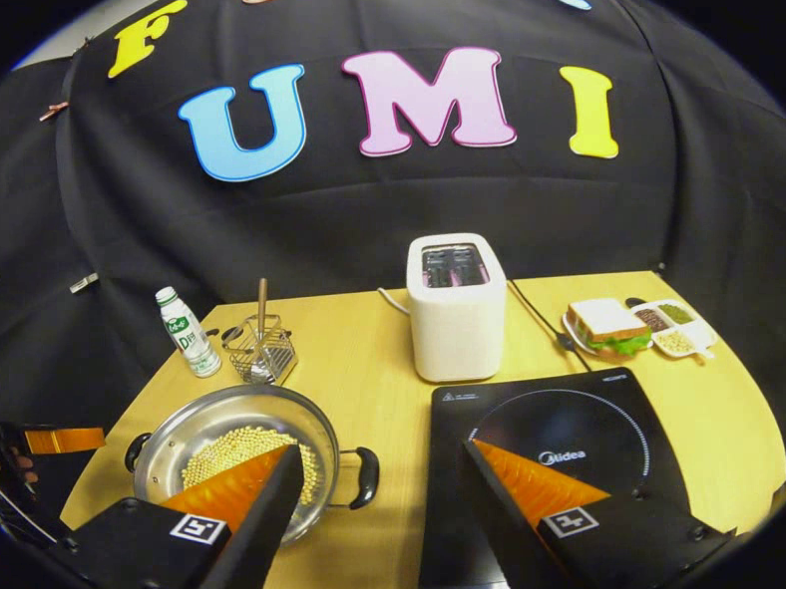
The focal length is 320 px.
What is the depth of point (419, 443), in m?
0.372
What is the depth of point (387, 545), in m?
0.247
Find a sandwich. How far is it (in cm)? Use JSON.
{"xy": [608, 328], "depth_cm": 40.6}
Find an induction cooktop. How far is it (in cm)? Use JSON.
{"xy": [578, 423], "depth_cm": 29.4}
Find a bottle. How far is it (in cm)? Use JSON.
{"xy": [200, 355], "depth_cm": 53.6}
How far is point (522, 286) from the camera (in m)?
0.646
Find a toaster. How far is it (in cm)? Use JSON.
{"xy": [453, 265], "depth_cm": 44.2}
